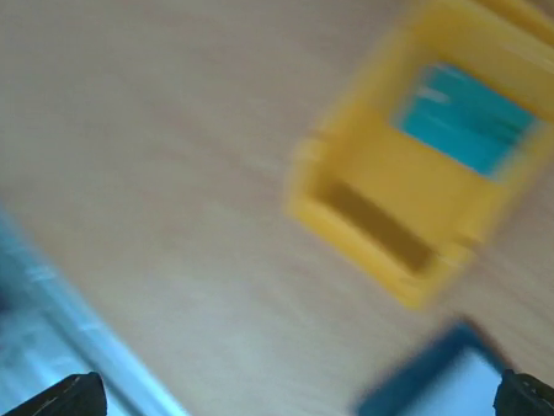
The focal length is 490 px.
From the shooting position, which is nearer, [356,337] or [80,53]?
[356,337]

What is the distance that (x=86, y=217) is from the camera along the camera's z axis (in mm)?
450

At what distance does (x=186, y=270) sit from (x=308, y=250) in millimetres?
107

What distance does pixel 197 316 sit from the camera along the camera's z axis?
0.40 metres

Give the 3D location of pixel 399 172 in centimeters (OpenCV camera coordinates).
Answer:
(9.4, -2.7, 36.8)

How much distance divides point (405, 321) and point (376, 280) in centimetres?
3.8

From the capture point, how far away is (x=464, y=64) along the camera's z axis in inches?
14.22

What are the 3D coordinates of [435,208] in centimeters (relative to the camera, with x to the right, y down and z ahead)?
(11.8, 0.0, 35.6)

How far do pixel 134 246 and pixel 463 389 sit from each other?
0.29 meters

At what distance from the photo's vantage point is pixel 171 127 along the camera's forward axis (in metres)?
0.44

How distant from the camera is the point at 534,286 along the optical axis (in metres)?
0.33

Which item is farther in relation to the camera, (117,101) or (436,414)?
(117,101)

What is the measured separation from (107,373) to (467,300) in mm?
306

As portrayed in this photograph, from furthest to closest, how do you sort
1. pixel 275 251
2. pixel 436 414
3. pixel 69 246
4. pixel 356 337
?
1. pixel 69 246
2. pixel 275 251
3. pixel 356 337
4. pixel 436 414

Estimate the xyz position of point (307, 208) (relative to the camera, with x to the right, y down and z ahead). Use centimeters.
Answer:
(2.2, 0.1, 34.5)

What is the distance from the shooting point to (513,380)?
0.277 feet

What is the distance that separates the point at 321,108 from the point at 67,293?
0.28m

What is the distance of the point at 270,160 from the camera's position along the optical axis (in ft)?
1.32

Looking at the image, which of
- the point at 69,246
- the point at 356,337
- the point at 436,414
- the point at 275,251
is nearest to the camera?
the point at 436,414

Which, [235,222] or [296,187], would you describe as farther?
[235,222]

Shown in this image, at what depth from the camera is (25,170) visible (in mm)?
478

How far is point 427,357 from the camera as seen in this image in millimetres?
342

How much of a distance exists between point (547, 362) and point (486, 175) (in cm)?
13.7
